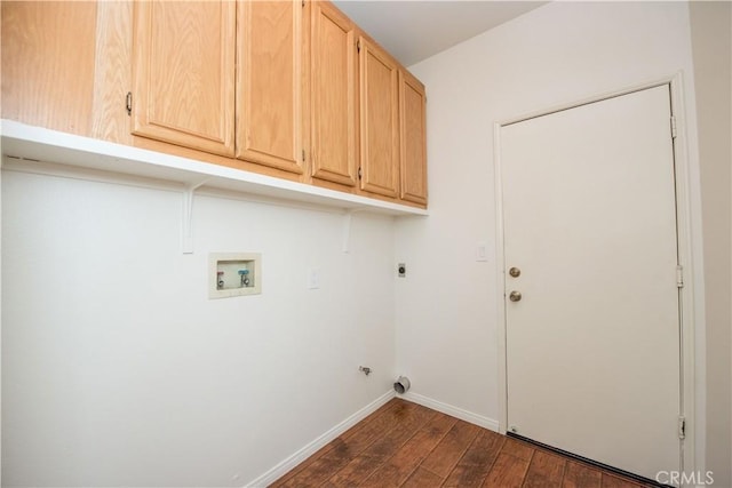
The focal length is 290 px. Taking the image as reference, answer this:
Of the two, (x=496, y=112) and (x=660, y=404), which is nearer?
(x=660, y=404)

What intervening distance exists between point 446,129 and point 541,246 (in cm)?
107

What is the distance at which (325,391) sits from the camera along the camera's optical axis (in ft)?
5.96

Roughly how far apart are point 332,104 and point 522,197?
4.21 feet

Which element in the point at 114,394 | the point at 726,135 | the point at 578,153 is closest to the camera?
the point at 114,394

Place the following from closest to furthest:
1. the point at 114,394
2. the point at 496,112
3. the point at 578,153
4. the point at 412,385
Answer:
the point at 114,394 → the point at 578,153 → the point at 496,112 → the point at 412,385

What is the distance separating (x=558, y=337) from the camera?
174 cm

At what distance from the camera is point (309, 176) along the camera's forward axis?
142cm

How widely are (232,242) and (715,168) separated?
88.9 inches

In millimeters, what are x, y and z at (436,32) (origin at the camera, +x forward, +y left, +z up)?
(2055, -491, 1477)

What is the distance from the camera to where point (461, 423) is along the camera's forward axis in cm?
204

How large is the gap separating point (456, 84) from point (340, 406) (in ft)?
7.89

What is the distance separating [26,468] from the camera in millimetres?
902

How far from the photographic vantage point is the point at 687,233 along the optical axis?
141 cm

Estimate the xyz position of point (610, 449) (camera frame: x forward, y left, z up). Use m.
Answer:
(1.58, -1.31, -1.11)

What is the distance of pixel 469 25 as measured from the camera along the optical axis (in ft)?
6.55

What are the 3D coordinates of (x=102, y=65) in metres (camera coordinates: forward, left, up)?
(0.86, 0.77, 0.52)

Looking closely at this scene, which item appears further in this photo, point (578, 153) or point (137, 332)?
point (578, 153)

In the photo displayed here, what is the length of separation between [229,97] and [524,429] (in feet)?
7.88

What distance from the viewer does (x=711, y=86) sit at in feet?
4.45

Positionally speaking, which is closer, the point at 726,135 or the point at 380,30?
the point at 726,135

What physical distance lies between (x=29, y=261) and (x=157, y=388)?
611mm

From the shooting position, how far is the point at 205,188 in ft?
4.28
